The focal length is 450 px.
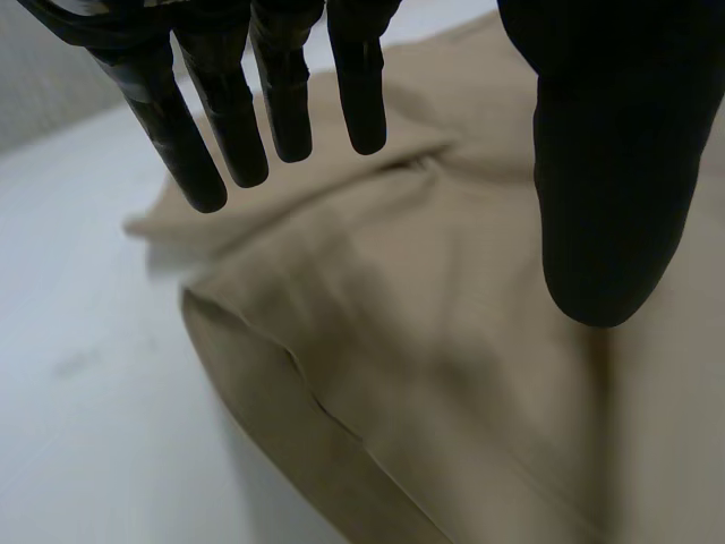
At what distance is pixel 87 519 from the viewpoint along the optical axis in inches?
9.65

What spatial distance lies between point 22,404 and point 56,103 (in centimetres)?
43.6

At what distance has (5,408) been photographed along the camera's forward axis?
328 millimetres

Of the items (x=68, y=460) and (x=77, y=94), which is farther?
(x=77, y=94)

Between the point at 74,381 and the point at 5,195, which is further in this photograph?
the point at 5,195

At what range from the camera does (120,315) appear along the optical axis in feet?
1.22

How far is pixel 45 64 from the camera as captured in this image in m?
0.56

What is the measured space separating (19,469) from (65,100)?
49.4 cm

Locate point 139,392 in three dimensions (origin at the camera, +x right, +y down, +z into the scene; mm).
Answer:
(-153, 80, 303)

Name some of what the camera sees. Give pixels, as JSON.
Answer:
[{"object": "cloth", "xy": [453, 363]}]

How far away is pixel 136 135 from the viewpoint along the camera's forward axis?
629 millimetres

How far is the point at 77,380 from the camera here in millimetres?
330

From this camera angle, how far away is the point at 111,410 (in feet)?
0.98

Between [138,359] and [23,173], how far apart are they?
1.443 feet

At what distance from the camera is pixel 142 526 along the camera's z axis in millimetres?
237

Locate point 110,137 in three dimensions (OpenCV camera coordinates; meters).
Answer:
(-0.358, -0.196, 0.624)

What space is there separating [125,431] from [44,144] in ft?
1.63

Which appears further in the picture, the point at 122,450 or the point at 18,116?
the point at 18,116
